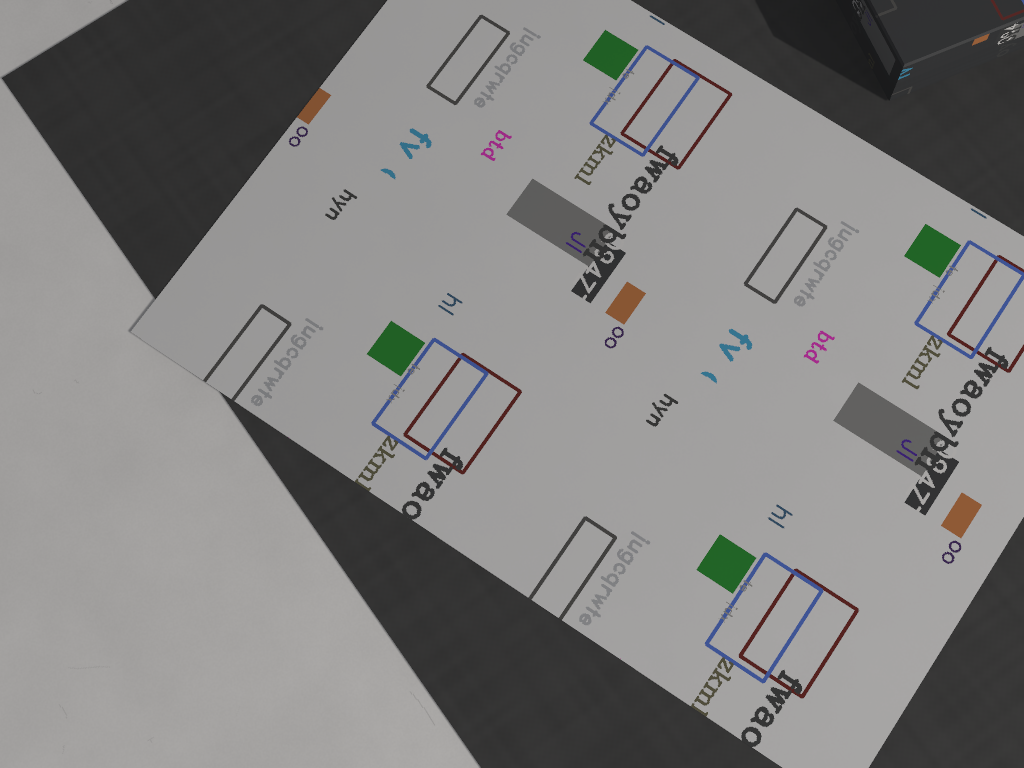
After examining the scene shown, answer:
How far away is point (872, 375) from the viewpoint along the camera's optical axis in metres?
0.701

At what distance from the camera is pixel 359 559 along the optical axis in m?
0.683

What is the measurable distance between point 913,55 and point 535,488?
8.06 inches

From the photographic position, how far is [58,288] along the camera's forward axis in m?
0.713

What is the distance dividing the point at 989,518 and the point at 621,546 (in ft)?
0.419

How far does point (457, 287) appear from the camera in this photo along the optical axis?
2.335 feet

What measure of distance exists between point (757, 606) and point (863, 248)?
137 mm

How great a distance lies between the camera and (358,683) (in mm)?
671

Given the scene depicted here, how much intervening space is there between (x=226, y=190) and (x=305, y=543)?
5.33 inches

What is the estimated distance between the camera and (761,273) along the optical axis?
71.3 centimetres

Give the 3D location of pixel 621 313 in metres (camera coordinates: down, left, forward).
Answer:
(-0.025, -0.039, 0.709)

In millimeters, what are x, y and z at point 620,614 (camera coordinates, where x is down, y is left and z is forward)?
(79, -37, 677)

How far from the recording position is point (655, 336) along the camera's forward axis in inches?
27.79

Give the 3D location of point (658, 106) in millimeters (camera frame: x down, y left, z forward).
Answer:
(-102, -54, 732)

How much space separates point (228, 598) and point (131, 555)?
37mm

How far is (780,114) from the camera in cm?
73.1

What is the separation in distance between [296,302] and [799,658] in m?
0.216

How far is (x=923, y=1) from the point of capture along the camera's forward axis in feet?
2.337
